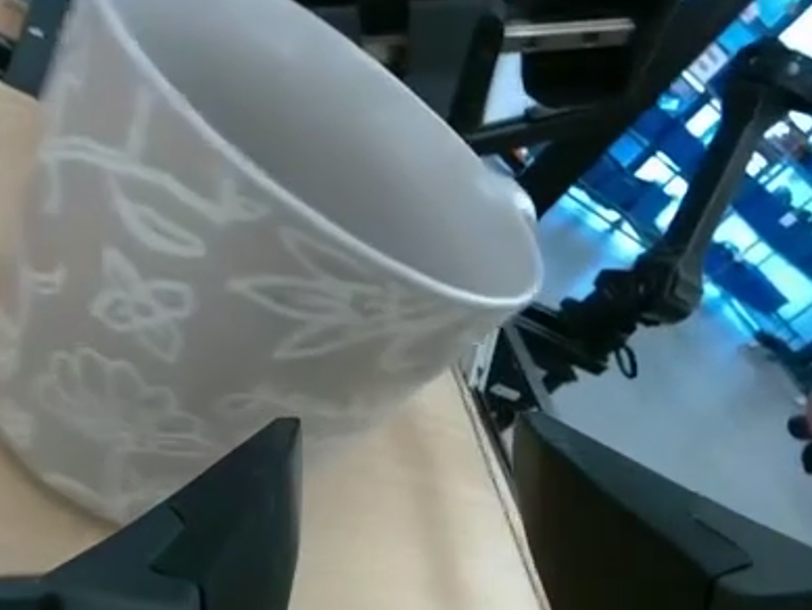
The off-center distance of the white mug at (234,299) from the gripper centerline is 2.6 centimeters left.
From the lens, the white mug at (234,299) is about 10.2 centimeters away.
The vertical component of the white mug at (234,299)'s offset from the gripper axis, in the wrist image, is 2.4 centimeters up.
